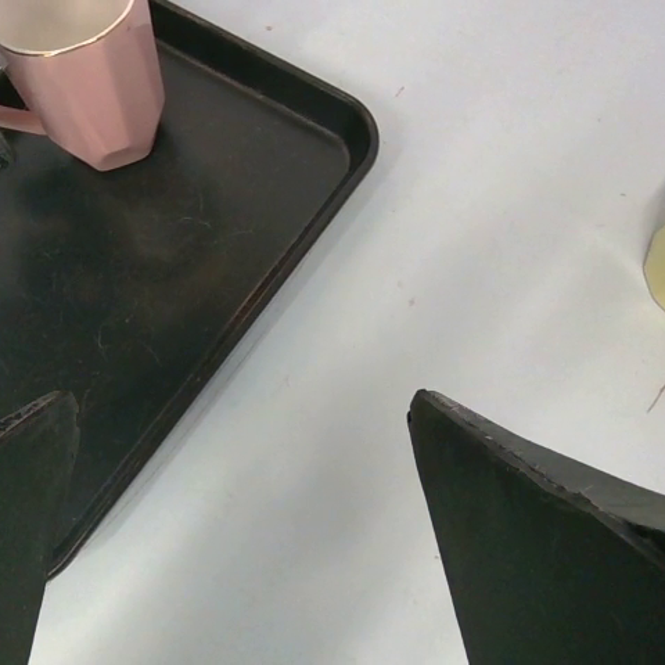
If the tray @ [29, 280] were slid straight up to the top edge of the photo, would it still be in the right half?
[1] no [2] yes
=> 1
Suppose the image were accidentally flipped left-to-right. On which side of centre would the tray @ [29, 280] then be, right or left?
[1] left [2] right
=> 2
